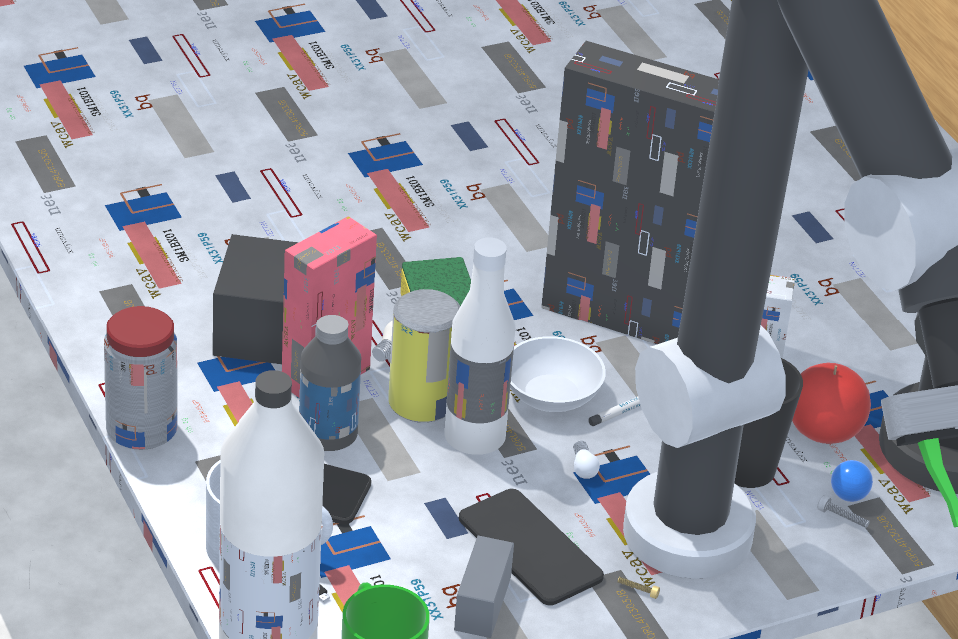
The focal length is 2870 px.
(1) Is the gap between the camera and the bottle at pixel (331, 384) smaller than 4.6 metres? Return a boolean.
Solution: True
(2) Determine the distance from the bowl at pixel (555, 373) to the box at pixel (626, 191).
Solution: 0.20 metres
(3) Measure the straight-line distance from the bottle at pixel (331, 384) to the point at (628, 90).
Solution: 0.40 metres
